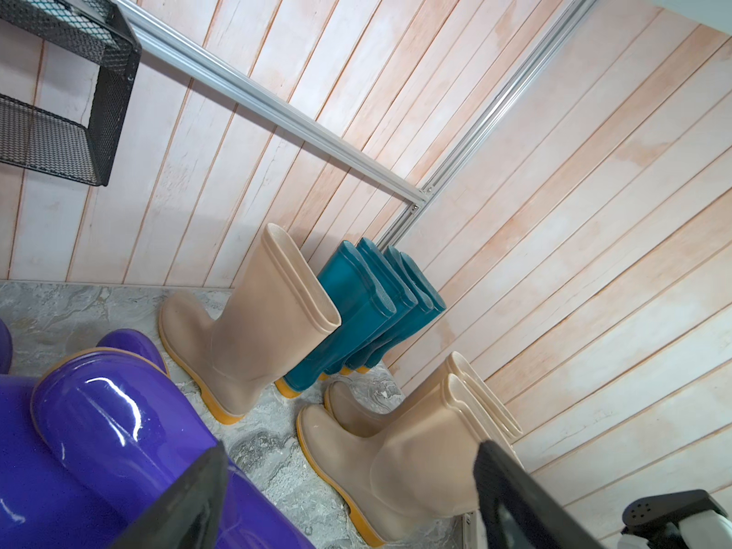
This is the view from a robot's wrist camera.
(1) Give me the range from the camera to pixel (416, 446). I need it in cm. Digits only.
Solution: 43.8
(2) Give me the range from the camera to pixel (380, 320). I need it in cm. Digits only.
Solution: 49.1
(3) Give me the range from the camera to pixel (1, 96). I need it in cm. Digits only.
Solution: 29.9
